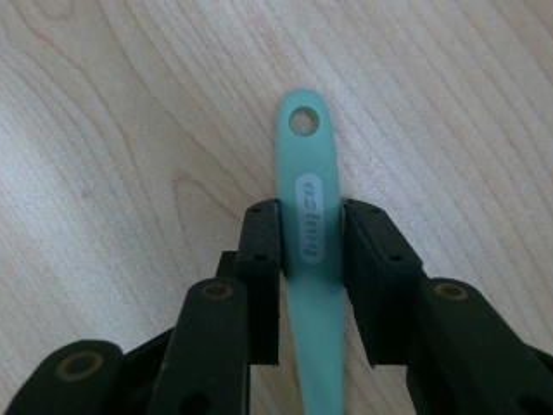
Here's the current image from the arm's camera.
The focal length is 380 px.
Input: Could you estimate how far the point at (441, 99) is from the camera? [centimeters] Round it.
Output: Depth: 11 cm.
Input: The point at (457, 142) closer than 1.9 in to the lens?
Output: No.
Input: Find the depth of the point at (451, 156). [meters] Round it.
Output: Somewhere near 0.11 m.
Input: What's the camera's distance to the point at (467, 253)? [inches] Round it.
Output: It's 4 in away.
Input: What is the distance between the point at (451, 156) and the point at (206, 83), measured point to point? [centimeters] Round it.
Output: Approximately 7 cm.
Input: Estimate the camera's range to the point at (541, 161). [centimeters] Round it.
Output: The point at (541, 161) sits about 11 cm away.
